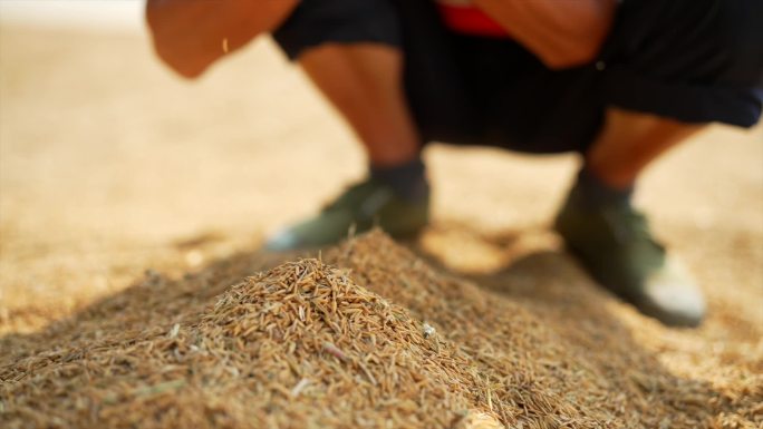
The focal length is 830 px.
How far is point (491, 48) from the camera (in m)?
1.18
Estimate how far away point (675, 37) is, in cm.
99.4
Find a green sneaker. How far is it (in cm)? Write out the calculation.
Pixel: (356, 216)
Opposite edges: (266, 243), (428, 201)
Apparent span = sqrt((428 - 266)^2 + (243 - 201)^2) = 167 px
True span ≈ 24.2 cm
Distance = focal length * true span / apparent span = 830 * 24.2 / 167 = 120.3 cm
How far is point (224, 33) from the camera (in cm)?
102.4
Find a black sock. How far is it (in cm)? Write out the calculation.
Pixel: (404, 178)
Opposite edges: (369, 168), (428, 186)
Apparent span = sqrt((428 - 369)^2 + (186 - 168)^2) = 62 px
True span ≈ 8.9 cm
Distance = focal length * true span / apparent span = 830 * 8.9 / 62 = 119.1 cm
